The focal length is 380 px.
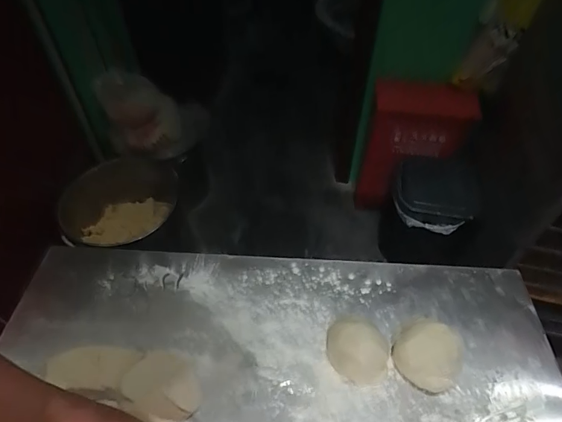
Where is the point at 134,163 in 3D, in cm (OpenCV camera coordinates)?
(-58.3, -19.0, 150.1)

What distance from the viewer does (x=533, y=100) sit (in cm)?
108.0

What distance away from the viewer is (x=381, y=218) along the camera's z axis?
1705mm

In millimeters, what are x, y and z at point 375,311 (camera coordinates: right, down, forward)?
(147, 155, 586)

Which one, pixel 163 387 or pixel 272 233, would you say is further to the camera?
pixel 272 233

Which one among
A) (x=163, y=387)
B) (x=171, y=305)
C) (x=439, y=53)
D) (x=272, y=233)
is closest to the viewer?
(x=163, y=387)

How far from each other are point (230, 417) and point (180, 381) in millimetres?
80

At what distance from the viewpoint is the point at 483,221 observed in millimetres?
1235

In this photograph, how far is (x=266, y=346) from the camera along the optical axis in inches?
21.48

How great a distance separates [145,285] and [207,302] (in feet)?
0.364

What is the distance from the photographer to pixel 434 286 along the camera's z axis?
2.004 ft

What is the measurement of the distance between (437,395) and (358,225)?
4.194ft

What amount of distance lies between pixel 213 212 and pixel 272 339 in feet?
4.011

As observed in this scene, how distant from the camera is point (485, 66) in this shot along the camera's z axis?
1.327 metres

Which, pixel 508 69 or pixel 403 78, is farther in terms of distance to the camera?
pixel 403 78

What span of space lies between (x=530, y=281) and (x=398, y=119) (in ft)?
2.328

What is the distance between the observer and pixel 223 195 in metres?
1.748

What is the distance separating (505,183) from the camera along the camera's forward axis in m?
1.184

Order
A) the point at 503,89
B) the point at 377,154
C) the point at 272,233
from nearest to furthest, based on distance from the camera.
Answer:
the point at 503,89
the point at 377,154
the point at 272,233

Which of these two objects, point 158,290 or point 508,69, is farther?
point 508,69

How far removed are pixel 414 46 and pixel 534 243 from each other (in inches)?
30.06

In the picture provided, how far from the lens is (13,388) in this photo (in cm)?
31.3

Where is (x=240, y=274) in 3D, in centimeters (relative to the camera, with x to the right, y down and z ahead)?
(-6.7, 10.6, 62.5)
